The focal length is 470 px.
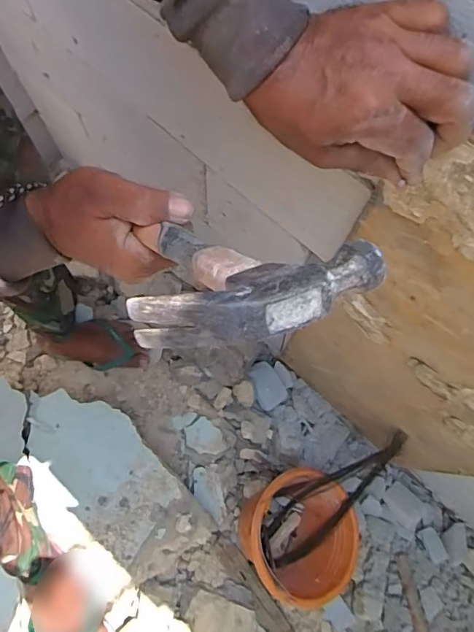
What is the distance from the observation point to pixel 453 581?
113.2 cm

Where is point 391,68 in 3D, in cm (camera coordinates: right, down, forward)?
(9.0, -14.4, 27.4)

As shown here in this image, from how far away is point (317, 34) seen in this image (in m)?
0.291

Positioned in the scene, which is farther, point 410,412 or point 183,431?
point 183,431

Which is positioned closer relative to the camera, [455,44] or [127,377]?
[455,44]

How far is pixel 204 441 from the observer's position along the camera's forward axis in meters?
1.131

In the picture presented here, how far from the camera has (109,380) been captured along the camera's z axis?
1.157m

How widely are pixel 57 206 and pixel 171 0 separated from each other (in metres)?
0.155

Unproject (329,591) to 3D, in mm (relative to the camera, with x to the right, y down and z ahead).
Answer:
(181, 542, 927)

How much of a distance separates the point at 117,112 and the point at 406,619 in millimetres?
1223

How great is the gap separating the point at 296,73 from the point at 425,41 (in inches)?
2.96

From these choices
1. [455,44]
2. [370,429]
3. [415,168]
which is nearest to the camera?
[455,44]

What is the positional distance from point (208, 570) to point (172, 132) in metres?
0.939

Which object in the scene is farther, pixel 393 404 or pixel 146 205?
pixel 393 404

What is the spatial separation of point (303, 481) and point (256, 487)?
7.21 inches

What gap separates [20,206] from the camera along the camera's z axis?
355 mm

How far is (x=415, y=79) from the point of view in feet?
0.901

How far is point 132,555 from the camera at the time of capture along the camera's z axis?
946mm

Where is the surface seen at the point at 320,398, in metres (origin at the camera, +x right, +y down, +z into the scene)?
(0.215, 0.212, 1.215)

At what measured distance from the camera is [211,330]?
19.2 centimetres

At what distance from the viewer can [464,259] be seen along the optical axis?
406 millimetres

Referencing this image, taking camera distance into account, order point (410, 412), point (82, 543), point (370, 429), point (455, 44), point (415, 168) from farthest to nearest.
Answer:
point (370, 429), point (82, 543), point (410, 412), point (415, 168), point (455, 44)

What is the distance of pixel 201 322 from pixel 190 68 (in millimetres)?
437
